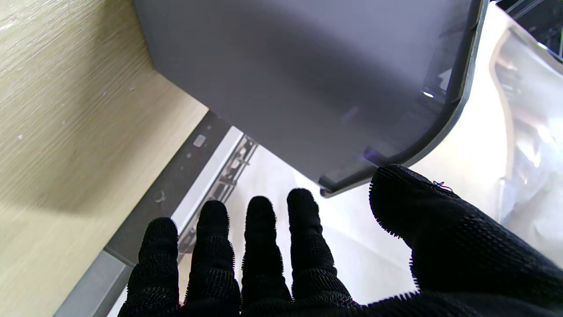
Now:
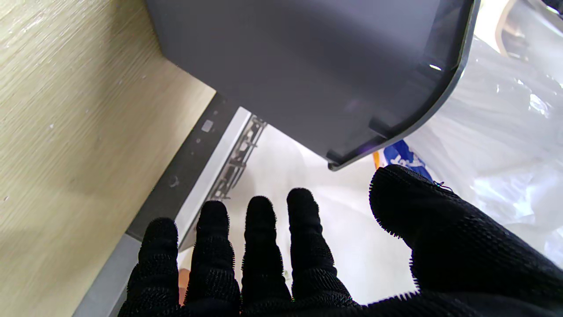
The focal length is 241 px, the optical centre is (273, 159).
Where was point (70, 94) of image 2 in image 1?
[44, 104]
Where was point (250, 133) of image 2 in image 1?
[242, 150]
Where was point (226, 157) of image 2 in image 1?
[216, 174]
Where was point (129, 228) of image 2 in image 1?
[108, 245]
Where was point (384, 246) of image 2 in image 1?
[376, 276]
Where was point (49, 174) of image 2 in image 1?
[14, 188]
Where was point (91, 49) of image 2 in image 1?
[72, 57]
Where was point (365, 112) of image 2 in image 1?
[360, 140]
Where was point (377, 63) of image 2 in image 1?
[374, 90]
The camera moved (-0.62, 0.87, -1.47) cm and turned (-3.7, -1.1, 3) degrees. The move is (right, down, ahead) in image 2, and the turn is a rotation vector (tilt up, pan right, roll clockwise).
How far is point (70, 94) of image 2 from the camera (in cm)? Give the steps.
Same point in image 1: (44, 104)
Lens distortion: small
Corrected for the turn = (44, 104) rotated by (3.7, 1.1, -3) degrees = (46, 101)
Disparity in x = 46 − 70 = -24 px
Pixels from centre = 46 − 273 = -227 px
Depth = (focal length × move right − pixels from centre × move ahead) ÷ disparity = (241 × (-0.62) − (-227) × (-1.47)) ÷ (-24) = (-149.42 − 333.69) ÷ (-24) = -483.11 ÷ (-24) = 20.1 cm
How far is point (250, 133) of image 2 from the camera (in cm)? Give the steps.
Same point in image 1: (242, 150)
Lens distortion: small
Corrected for the turn = (242, 150) rotated by (3.7, 1.1, -3) degrees = (246, 136)
Disparity in x = 246 − 250 = -4 px, too small to triangulate
Estimated depth ≈ 55.1 cm
